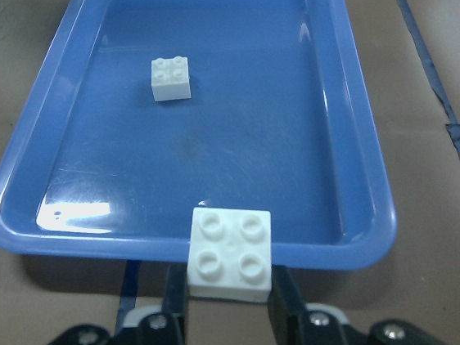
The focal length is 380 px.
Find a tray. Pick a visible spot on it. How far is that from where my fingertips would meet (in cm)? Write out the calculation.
Where the fingertips would meet: at (228, 291), depth ≈ 16.0 cm
Tray: at (105, 170), depth ≈ 28.1 cm
Forward = object depth - fingertip depth = 28.1 - 16.0 = 12.1 cm
Right of the fingertips ≈ -8.3 cm
Down from the fingertips ≈ -4.4 cm
Distance = √(forward² + right² + down²) = √(12.1² + (-8.3)² + (-4.4)²) = 15.3 cm
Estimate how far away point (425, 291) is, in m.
0.218
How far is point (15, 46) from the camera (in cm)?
37.3
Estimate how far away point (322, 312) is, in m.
0.115
